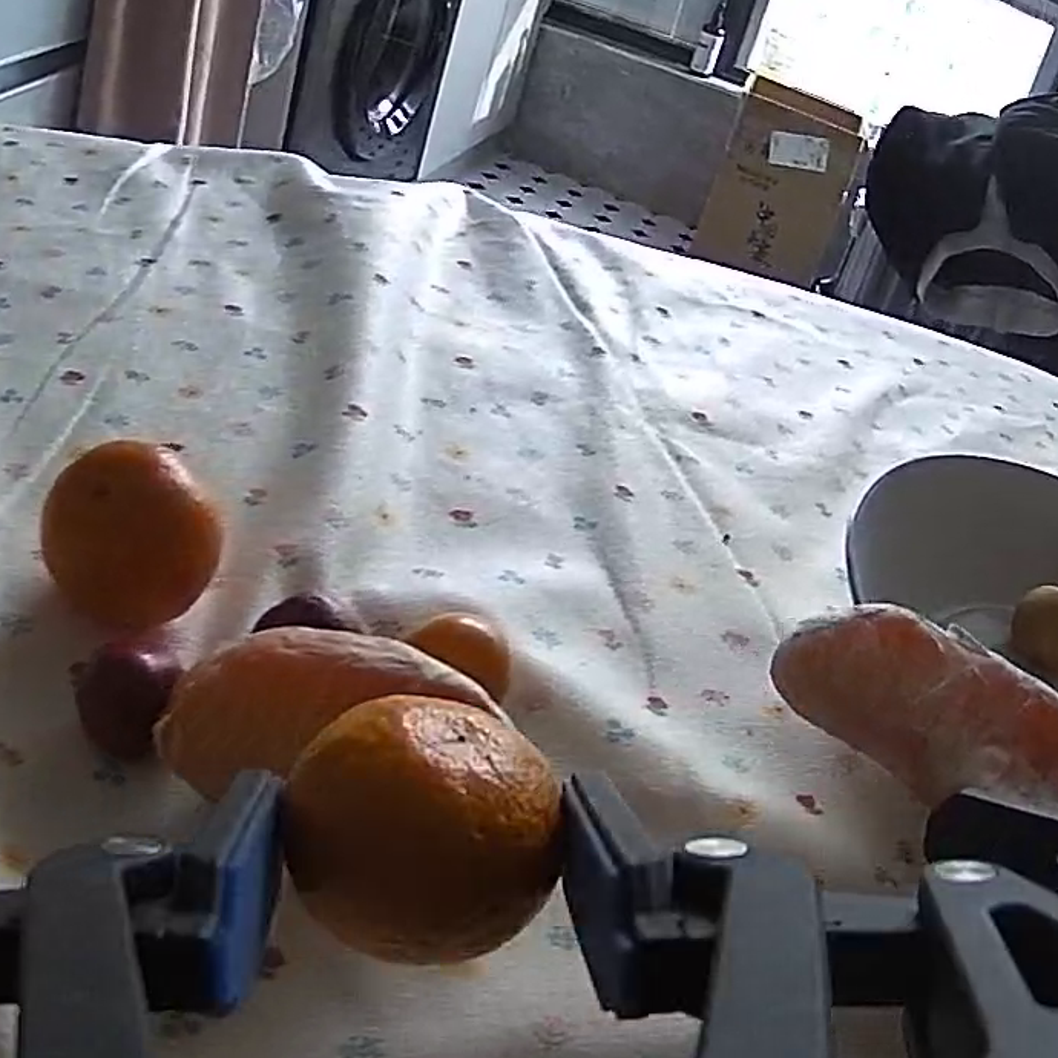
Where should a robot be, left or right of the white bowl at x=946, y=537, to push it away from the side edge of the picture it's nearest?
right

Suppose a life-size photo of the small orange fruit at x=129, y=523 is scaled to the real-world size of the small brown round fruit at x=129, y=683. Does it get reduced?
yes

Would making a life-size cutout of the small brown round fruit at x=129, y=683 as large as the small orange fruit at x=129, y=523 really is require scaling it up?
yes

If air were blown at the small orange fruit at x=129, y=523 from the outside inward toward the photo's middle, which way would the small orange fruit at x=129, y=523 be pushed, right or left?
right

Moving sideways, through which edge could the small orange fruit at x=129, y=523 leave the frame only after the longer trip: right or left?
right

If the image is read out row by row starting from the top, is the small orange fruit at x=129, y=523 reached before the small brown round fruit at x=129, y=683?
yes

